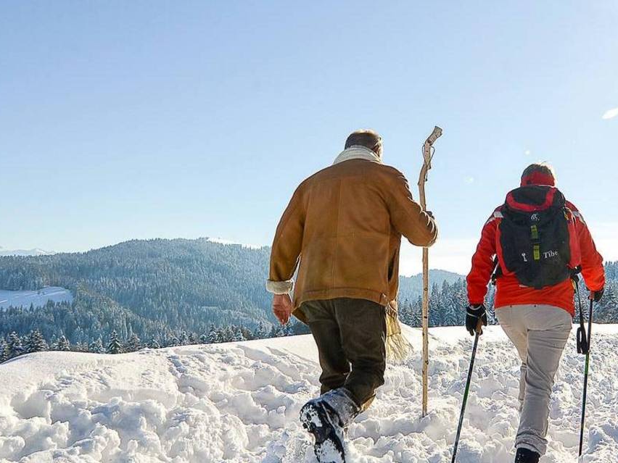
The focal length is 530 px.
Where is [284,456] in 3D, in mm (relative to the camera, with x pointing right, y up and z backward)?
(-141, -1699, -4107)

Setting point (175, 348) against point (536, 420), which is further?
point (175, 348)

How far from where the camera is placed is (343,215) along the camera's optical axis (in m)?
3.72

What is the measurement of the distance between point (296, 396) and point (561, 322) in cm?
285

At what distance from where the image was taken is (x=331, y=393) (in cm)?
335

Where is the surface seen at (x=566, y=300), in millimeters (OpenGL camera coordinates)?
(1982, -527, -3737)

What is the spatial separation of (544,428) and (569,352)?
6.16m

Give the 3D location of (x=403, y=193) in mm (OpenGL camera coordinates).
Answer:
(717, 281, -3792)

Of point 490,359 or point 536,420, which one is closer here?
point 536,420

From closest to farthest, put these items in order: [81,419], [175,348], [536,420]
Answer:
[536,420], [81,419], [175,348]

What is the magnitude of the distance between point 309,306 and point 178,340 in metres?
79.8

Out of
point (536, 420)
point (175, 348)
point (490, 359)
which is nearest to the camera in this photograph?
point (536, 420)

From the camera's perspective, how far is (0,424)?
4213 millimetres

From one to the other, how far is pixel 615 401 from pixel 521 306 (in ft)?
8.82

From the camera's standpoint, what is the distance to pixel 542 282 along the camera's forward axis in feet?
12.0

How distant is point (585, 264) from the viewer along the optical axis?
391 cm

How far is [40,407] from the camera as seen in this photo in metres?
4.59

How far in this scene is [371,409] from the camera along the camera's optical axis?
5.12 m

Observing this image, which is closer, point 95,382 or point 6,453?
point 6,453

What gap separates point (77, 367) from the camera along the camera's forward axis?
212 inches

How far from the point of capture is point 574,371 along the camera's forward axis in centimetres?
731

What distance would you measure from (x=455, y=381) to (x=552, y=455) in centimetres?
285

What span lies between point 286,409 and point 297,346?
2.39 m
